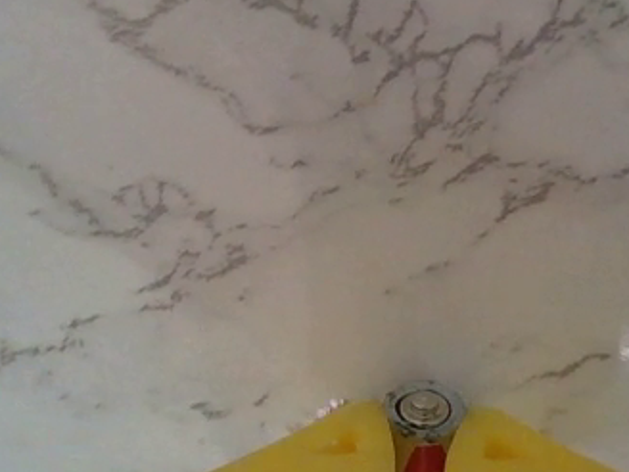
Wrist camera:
Which sits in front relative to the camera, the point at (198, 371) or the point at (302, 12)?
the point at (302, 12)
Could you work out the distance between the point at (198, 371) and the point at (453, 148)? I need it in millimeters.
roughly 47 millimetres
From this vantage point, how far off is the point at (232, 87)? I need it in millimeters.
roughly 87 millimetres
Determine whether the point at (453, 148) is located at a distance greater than 57 millimetres from the camera. (Y/N)
Y
how far away is the point at (294, 22) from the camera in this shot
I need it in millimeters.
roughly 82 millimetres
